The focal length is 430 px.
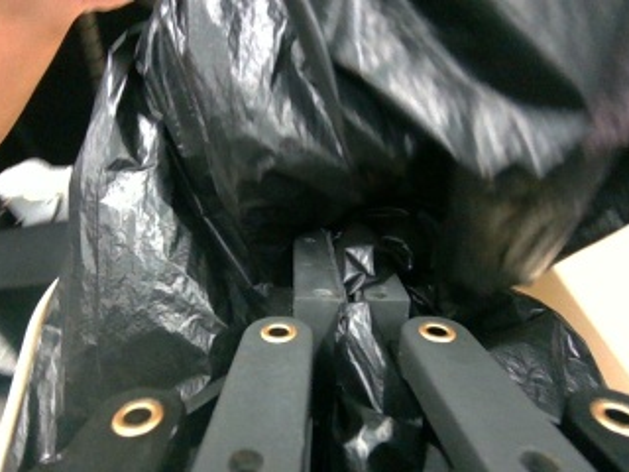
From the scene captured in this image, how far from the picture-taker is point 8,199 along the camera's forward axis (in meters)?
1.340

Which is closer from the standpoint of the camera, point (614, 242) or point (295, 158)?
point (295, 158)

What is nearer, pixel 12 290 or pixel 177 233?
pixel 177 233

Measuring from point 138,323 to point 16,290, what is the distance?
0.428 m

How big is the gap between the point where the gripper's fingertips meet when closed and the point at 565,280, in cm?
47.4

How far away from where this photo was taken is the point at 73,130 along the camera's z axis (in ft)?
4.215

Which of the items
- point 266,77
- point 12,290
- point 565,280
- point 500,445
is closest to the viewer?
point 500,445

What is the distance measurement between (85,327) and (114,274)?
14 millimetres

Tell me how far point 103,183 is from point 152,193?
13 millimetres

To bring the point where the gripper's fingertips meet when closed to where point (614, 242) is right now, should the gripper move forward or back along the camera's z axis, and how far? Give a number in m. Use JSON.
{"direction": "forward", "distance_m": 0.416}

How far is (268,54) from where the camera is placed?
86 mm

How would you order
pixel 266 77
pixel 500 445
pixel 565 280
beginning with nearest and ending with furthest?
1. pixel 500 445
2. pixel 266 77
3. pixel 565 280

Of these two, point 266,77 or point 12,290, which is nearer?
point 266,77

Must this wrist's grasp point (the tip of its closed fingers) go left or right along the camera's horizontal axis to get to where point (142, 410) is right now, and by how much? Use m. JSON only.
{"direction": "left", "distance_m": 0.029}

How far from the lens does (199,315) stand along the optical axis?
94mm

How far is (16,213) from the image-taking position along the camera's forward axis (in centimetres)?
134.8

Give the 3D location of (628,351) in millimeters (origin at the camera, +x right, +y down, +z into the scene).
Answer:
(313, 115, 438)

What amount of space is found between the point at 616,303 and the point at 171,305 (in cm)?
52.5

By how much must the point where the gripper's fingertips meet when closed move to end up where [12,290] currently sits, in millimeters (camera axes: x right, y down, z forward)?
(-315, 49, 311)

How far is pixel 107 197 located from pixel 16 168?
5.183 feet

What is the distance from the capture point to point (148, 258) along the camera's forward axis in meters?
0.097

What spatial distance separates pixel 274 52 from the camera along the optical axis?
0.281 feet

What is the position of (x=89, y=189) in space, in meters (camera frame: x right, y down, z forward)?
(-0.057, -0.012, 0.105)

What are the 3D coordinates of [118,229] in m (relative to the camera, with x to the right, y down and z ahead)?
(-0.047, -0.002, 0.100)

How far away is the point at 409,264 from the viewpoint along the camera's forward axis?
10.4 cm

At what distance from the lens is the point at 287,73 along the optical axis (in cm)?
8.6
